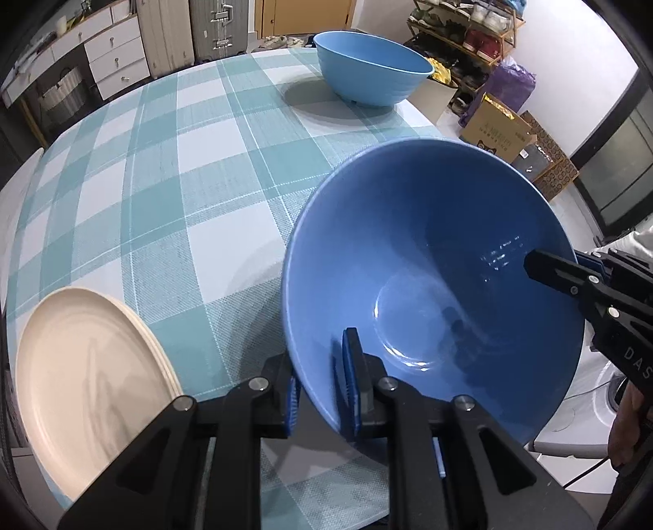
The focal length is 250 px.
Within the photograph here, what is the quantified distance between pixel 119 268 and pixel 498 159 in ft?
0.984

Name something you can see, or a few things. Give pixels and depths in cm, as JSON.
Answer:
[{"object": "dark blue bowl", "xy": [429, 285], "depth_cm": 17.0}, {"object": "teal checked cloth", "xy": [184, 171], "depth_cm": 21.6}, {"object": "light blue bowl", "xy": [372, 69], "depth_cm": 20.5}]

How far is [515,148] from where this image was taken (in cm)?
86.9

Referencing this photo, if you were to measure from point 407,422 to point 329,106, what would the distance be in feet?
1.144

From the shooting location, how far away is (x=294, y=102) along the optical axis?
27.9 centimetres

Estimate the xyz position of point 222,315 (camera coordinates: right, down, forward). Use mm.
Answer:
(-76, 32, 173)

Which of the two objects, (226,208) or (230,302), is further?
(226,208)

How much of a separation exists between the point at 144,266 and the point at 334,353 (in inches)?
6.95

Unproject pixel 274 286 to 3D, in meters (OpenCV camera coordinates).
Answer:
(-0.038, 0.011, 0.187)

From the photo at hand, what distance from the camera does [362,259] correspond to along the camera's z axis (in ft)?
0.493

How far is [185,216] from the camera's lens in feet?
0.648

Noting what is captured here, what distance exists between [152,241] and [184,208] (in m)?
0.043

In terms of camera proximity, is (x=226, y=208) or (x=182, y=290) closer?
(x=182, y=290)

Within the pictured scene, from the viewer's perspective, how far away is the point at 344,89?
0.256 m

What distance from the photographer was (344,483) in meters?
0.137

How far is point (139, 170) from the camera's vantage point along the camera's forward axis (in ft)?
0.689

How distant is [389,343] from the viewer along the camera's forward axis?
0.158 meters

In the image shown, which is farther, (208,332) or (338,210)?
(208,332)
